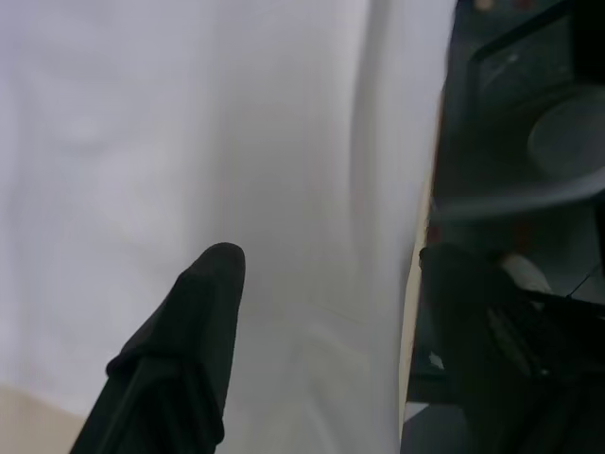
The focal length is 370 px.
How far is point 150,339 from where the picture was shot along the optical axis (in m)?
0.06

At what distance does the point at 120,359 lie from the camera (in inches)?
2.46

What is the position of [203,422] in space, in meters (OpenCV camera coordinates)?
(-0.017, 0.034, 0.066)

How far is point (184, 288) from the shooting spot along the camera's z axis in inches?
2.85

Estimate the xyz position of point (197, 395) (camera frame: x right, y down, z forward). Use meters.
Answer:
(-0.018, 0.028, 0.063)

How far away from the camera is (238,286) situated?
3.67 inches

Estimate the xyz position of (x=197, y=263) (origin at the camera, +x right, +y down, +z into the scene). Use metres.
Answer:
(-0.024, 0.008, 0.086)

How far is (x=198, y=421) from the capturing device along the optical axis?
2.55 inches

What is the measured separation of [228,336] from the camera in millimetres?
79

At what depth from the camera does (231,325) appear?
82 millimetres

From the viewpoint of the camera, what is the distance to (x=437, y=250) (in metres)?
0.10

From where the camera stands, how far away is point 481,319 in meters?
0.07
